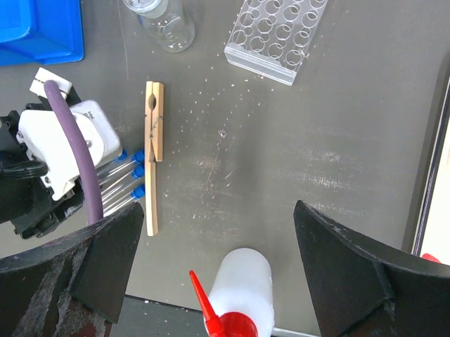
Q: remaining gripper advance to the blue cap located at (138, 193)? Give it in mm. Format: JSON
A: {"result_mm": 107}
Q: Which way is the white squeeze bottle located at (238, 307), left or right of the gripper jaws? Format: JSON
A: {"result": "right"}
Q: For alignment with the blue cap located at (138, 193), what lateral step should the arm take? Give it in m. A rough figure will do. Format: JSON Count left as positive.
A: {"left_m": 0.10}
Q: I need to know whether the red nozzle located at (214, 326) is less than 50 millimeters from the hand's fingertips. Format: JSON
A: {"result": false}
